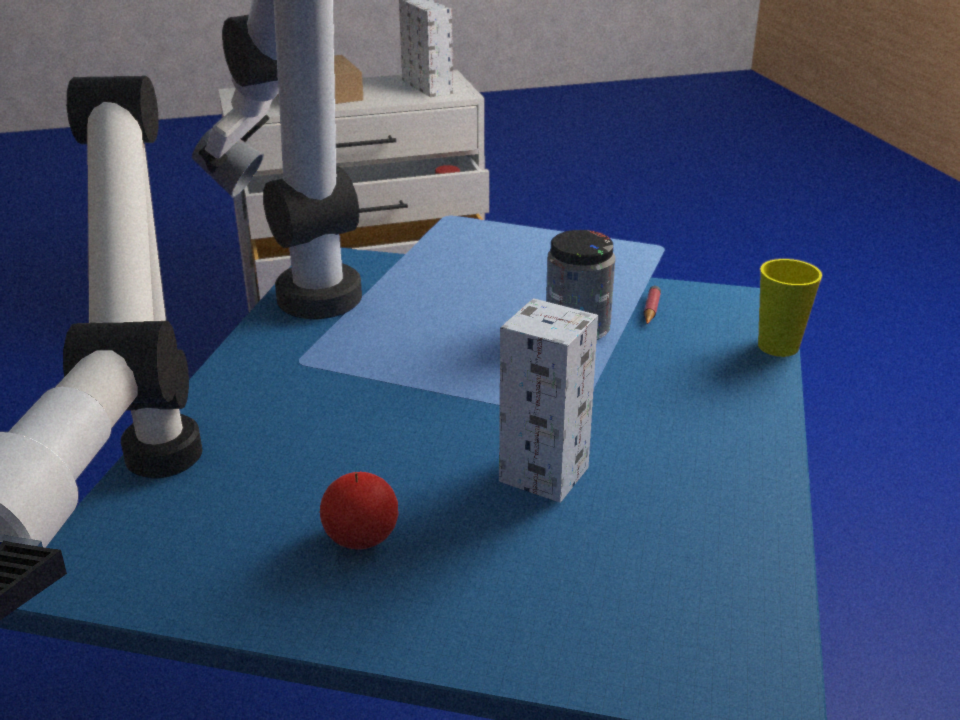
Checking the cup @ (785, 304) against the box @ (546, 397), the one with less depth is the box.
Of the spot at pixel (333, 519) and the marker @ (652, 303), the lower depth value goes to the spot at pixel (333, 519).
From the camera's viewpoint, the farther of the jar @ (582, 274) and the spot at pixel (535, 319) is the jar @ (582, 274).
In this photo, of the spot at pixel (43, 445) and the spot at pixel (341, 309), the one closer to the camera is the spot at pixel (43, 445).
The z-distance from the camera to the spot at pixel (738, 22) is 497 cm.
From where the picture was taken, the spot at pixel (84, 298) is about 302 cm away.
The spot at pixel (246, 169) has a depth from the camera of 162 cm.
